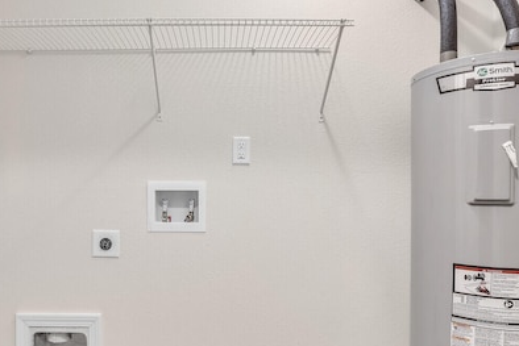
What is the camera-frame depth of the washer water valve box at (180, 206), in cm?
159.7
